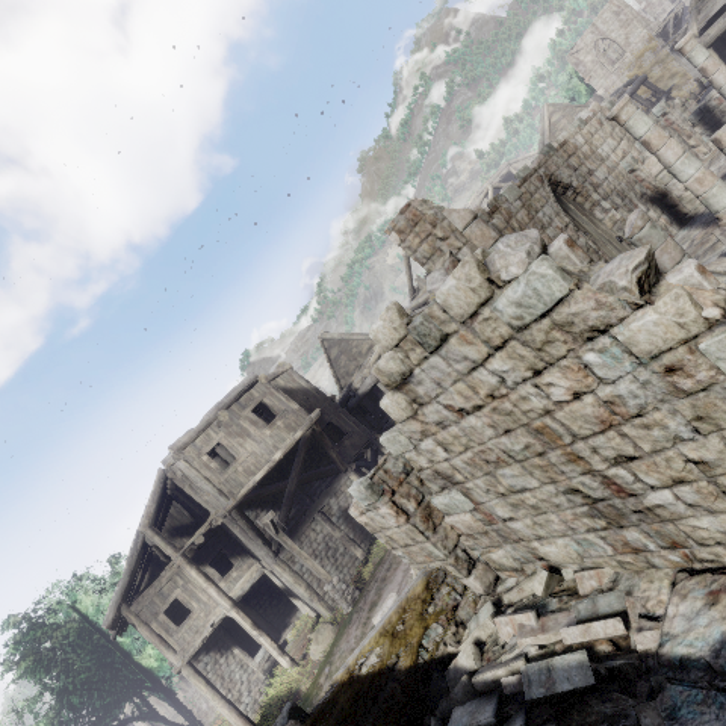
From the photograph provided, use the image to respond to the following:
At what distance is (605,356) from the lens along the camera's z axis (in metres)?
3.96

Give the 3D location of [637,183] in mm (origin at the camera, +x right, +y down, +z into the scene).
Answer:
(8916, -5783, 15310)

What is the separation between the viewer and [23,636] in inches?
1013

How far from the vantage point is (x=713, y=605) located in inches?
171

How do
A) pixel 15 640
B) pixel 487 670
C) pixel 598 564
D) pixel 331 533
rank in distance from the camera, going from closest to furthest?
1. pixel 487 670
2. pixel 598 564
3. pixel 331 533
4. pixel 15 640

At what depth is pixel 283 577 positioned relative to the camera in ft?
63.9

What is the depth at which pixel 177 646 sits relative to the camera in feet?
64.5

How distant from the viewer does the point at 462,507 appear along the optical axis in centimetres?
676

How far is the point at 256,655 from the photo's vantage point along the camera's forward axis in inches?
876

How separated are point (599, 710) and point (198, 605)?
19.7m

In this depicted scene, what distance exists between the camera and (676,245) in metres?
9.33

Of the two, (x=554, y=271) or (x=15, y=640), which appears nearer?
(x=554, y=271)

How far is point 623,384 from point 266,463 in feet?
54.0

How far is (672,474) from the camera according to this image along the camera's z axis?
4.27 meters

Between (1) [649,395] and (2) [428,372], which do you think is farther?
(2) [428,372]

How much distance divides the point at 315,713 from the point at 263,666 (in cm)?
1828

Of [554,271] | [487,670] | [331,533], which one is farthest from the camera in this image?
[331,533]

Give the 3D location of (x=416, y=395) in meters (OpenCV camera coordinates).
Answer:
(0.68, 0.40, 5.89)

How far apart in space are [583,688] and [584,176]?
13899mm

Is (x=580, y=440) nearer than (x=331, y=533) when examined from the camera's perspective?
Yes

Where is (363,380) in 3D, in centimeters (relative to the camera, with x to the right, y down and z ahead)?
(13, 93, 2516)

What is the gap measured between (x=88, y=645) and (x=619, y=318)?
33477 millimetres

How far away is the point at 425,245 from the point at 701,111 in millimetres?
14983
